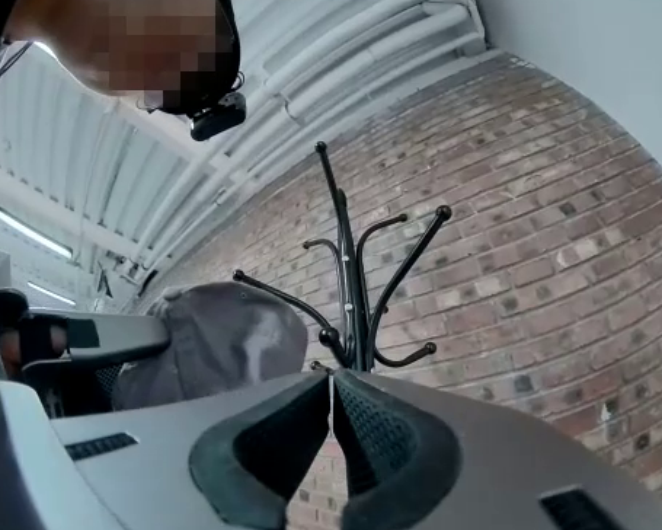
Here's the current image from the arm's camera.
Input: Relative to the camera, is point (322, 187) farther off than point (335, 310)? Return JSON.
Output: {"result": true}
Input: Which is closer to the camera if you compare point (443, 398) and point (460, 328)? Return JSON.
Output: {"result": "point (443, 398)"}
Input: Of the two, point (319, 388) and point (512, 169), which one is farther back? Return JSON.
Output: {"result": "point (512, 169)"}
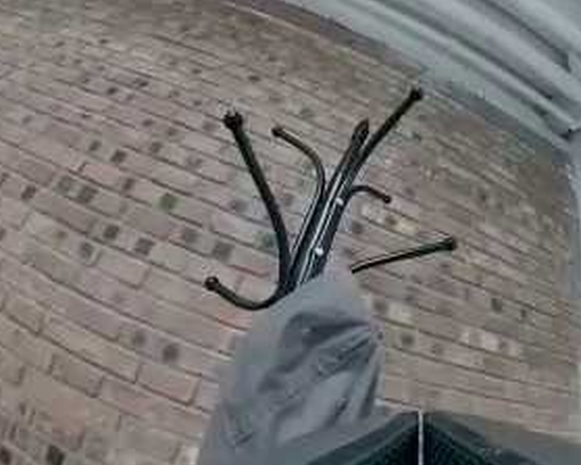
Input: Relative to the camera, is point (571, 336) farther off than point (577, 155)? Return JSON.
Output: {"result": false}
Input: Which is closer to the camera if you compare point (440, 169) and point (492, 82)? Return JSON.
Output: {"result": "point (440, 169)"}
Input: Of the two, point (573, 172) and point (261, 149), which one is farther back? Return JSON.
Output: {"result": "point (573, 172)"}
